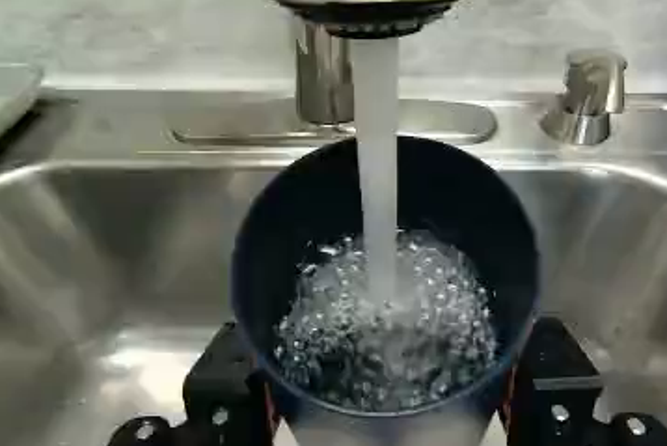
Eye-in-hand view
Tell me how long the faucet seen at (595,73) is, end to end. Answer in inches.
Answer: 2.6in
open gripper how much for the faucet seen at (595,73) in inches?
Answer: 1.7in
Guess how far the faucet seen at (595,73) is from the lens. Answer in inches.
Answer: 12.3in
